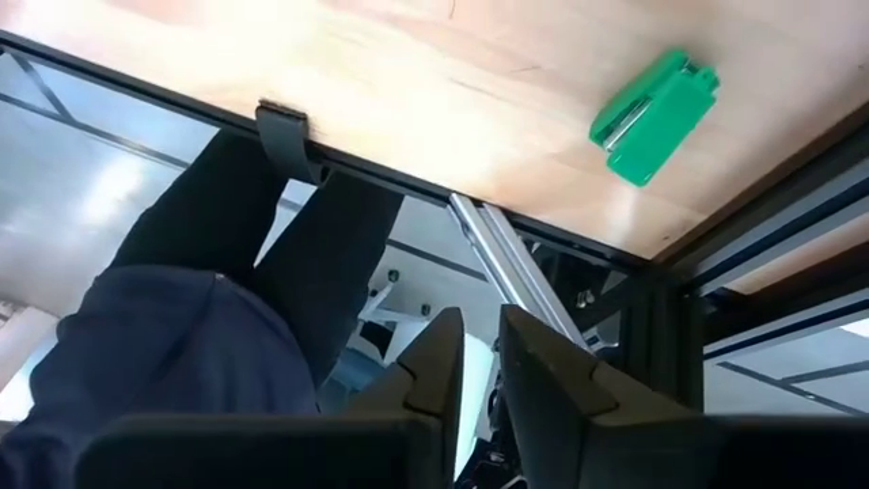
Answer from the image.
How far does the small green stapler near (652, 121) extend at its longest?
4.0 cm
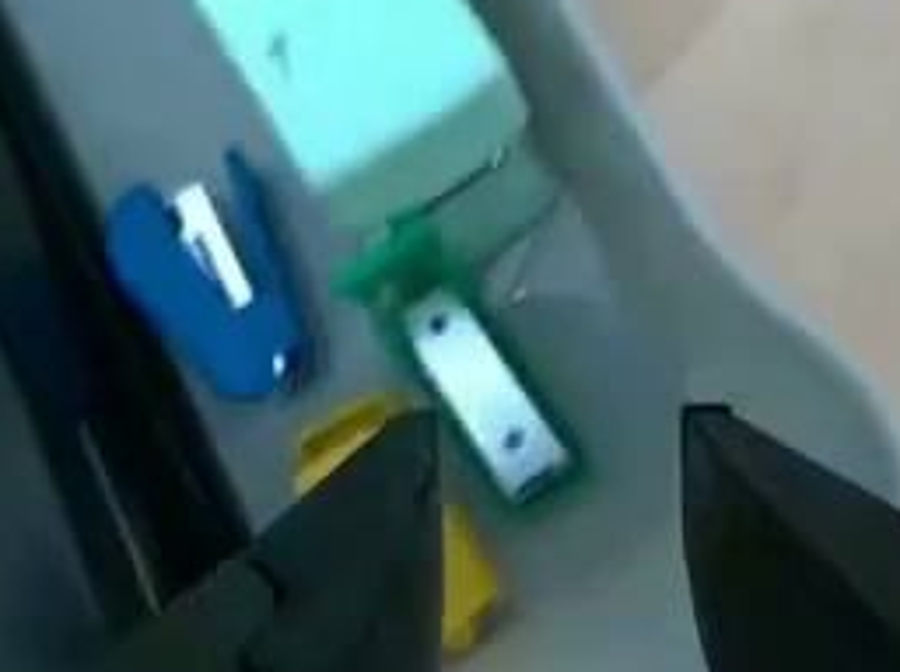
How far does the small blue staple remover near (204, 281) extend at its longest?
3.5 cm
